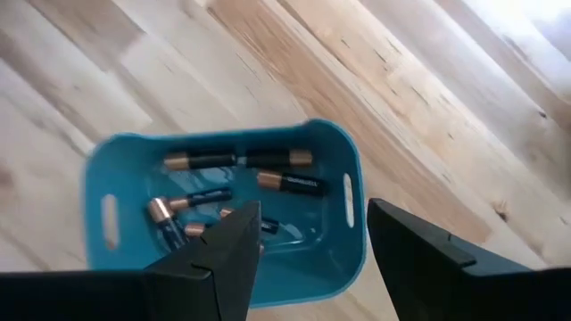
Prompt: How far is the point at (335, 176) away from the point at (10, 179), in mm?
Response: 240 mm

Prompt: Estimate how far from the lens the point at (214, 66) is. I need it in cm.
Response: 22.2 cm

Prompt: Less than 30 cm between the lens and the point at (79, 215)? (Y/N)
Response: Y

